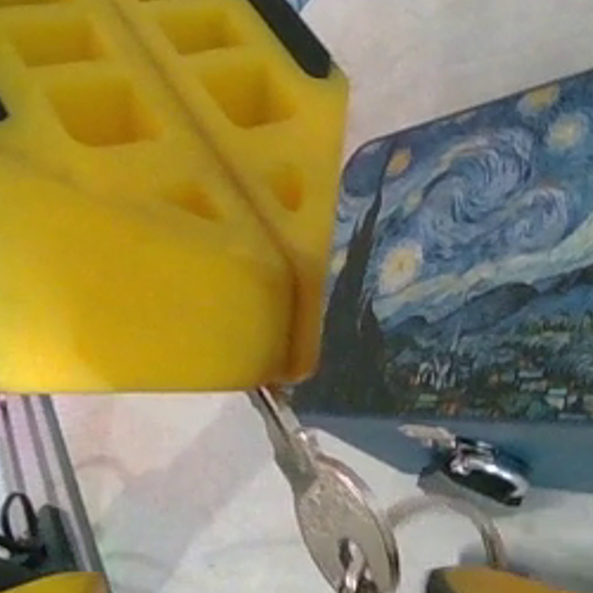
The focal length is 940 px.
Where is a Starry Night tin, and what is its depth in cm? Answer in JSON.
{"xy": [577, 257], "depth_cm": 28.0}
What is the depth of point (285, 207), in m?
0.103
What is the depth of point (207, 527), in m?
0.501
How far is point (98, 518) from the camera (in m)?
0.603
